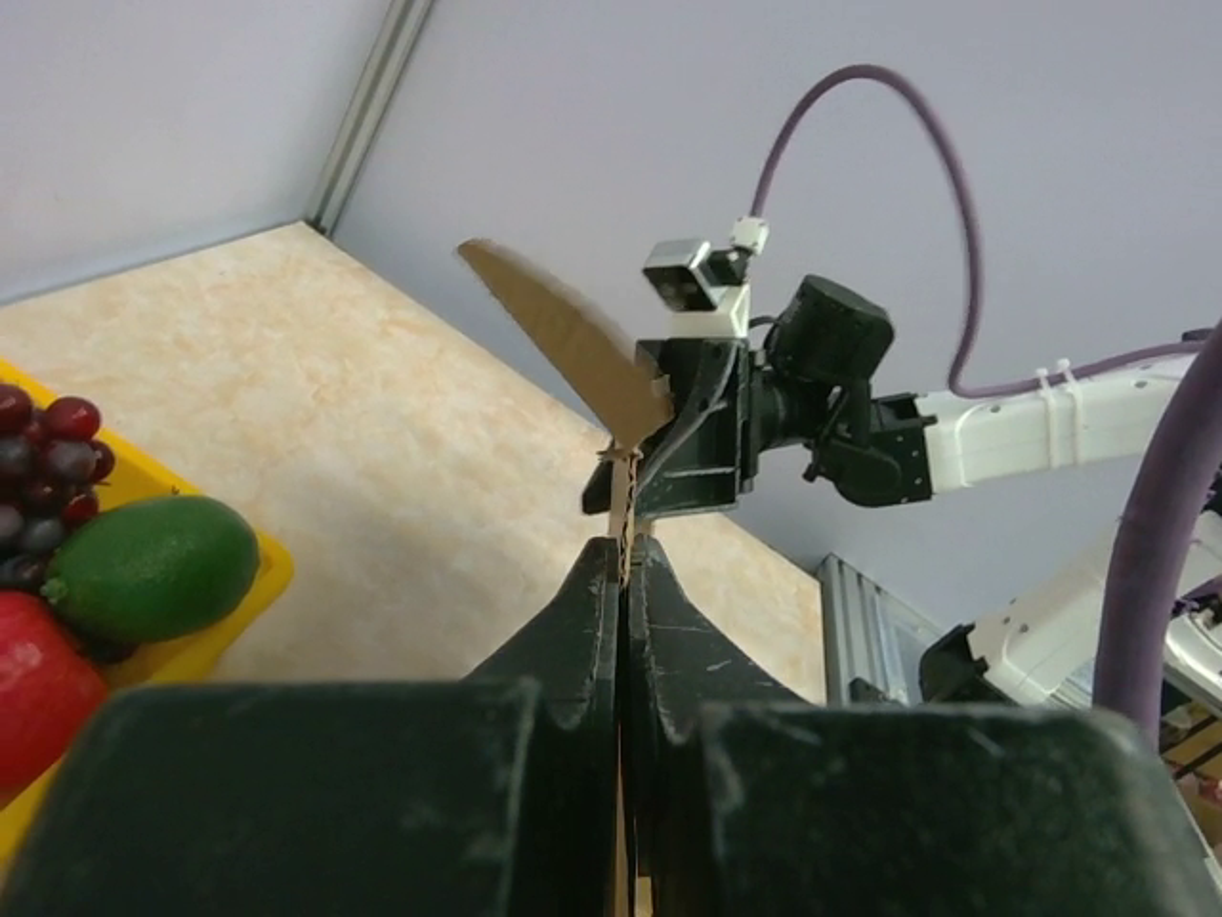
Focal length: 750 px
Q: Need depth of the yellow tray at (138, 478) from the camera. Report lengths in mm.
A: It's roughly 386 mm from the lens.
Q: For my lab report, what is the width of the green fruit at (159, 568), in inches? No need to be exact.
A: That'd be about 2 in.
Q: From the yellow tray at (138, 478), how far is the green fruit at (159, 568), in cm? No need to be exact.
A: ~11 cm
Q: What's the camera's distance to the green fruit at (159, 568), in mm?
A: I'd say 303 mm.
